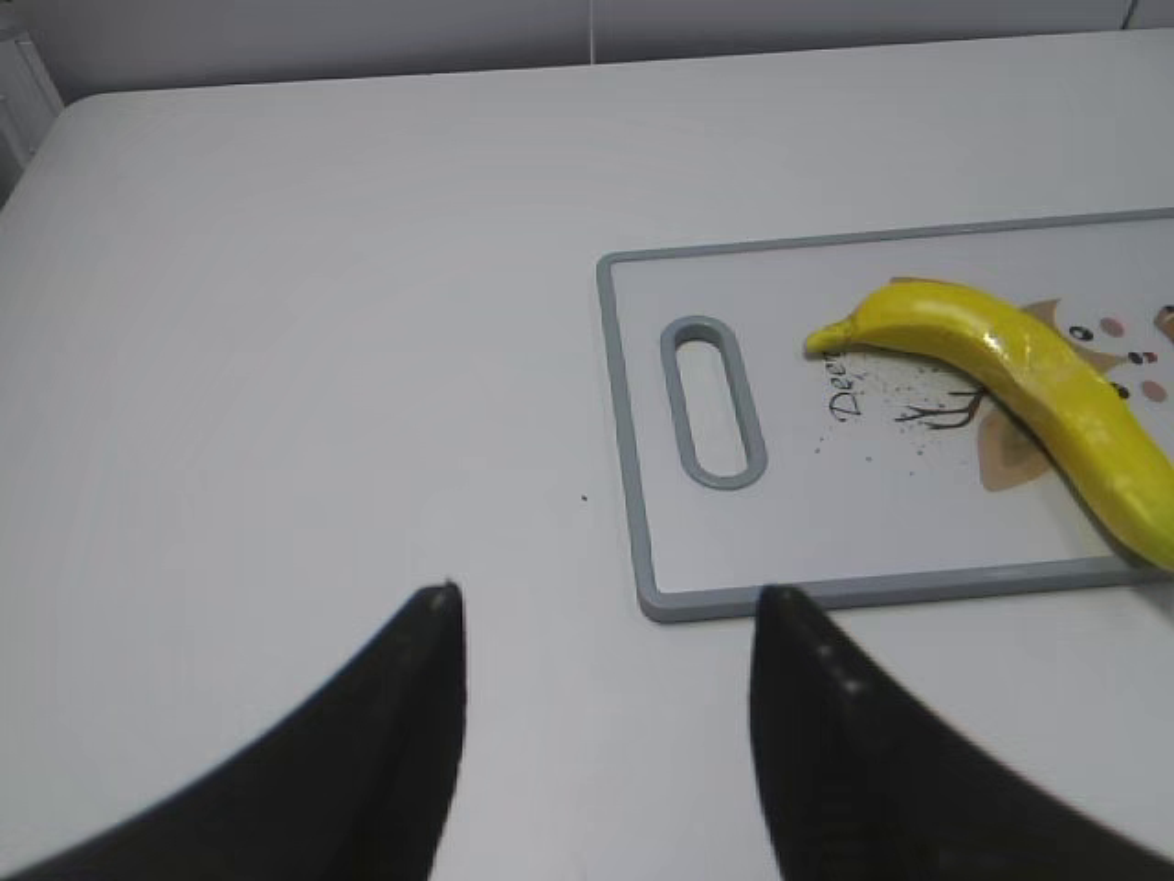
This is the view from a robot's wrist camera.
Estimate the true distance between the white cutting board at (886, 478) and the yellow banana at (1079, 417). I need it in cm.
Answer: 8.3 cm
